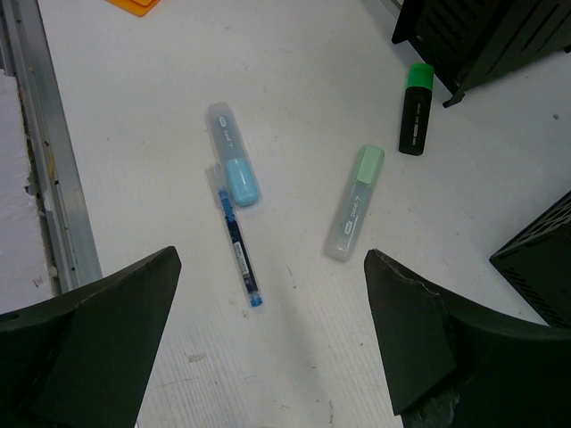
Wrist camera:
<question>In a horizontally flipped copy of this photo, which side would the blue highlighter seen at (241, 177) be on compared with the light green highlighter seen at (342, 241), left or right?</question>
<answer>right</answer>
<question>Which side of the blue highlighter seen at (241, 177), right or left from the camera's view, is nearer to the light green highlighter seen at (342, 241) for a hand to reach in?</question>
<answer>right</answer>
